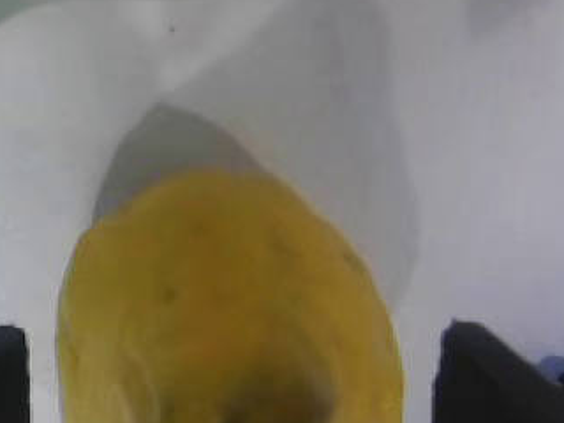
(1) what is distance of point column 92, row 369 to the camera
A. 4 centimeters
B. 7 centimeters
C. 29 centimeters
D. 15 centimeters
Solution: D. 15 centimeters
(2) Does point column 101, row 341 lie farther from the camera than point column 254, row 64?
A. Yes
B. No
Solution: B. No
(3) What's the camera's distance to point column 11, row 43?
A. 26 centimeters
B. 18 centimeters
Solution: B. 18 centimeters
